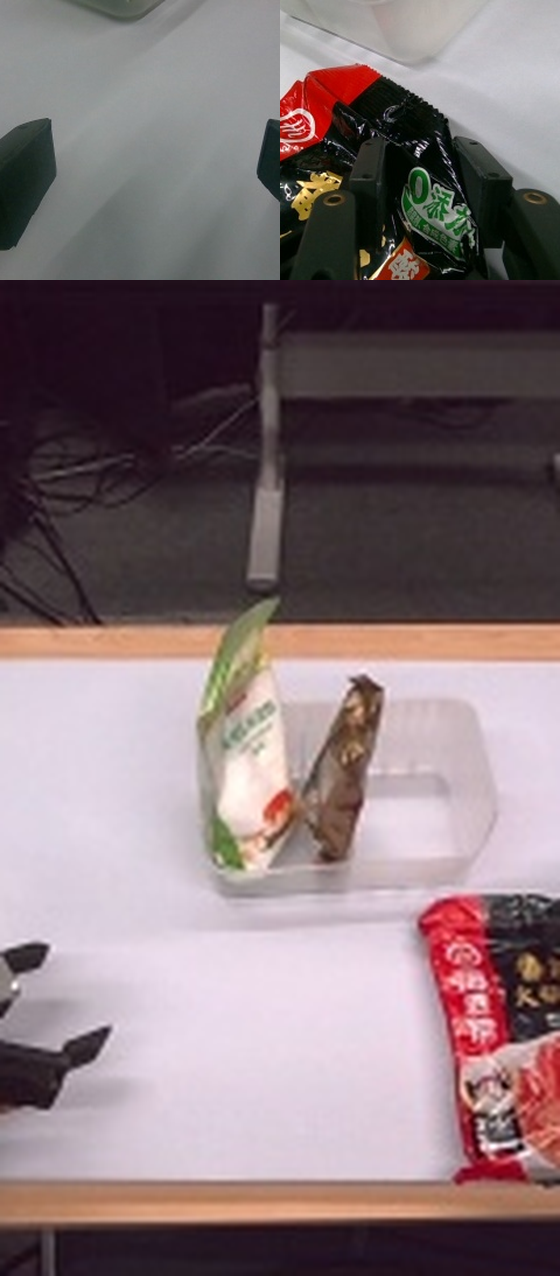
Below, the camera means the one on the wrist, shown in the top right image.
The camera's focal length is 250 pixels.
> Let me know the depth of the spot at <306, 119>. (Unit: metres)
0.129m
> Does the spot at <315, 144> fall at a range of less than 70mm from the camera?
no
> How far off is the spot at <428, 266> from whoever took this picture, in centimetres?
8.1cm
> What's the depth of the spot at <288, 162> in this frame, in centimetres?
11.9cm
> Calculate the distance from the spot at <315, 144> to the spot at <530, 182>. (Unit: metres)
0.101m
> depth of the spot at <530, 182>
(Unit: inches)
4.4in
